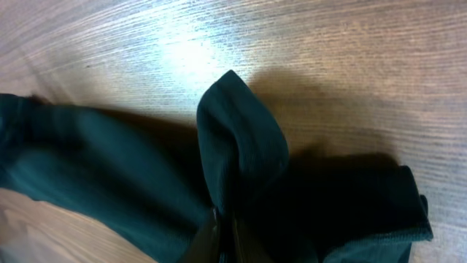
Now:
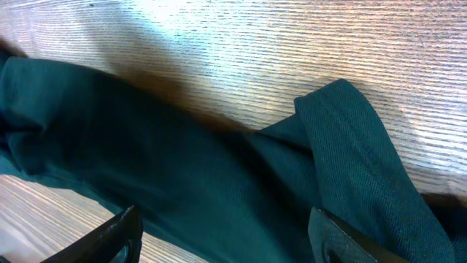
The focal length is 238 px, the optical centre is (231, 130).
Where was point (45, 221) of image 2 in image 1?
[80, 235]
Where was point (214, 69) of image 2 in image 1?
[169, 98]
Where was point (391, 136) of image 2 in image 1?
[283, 128]
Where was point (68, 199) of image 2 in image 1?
hidden
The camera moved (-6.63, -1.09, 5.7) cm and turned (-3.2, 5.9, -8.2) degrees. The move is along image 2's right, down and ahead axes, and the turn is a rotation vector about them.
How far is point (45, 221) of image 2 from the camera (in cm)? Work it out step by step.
In image 1: (80, 235)
Lens distortion: small
With the camera's turn undone = (80, 235) rotated by (3.2, -5.9, 8.2) degrees = (33, 202)
Parallax in y = 202 - 221 = -19 px
Pixels from centre = 202 - 130 = 72 px
Depth = (focal length * move down - pixels from centre * move ahead) / parallax = (238 * (-1.09) - 72 * 5.7) / (-19) = (-259.42 - 410.4) / (-19) = -669.82 / (-19) = 35.3 cm
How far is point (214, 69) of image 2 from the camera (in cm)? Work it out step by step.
In image 1: (169, 98)
Lens distortion: small
With the camera's turn undone = (169, 98) rotated by (3.2, -5.9, 8.2) degrees = (148, 72)
Parallax in x = 148 - 214 = -66 px
Pixels from centre = 148 - 231 = -83 px
Depth = (focal length * move right - pixels from centre * move ahead) / parallax = (238 * (-6.63) - (-83) * 5.7) / (-66) = (-1577.94 - (-473.1)) / (-66) = -1104.84 / (-66) = 16.7 cm
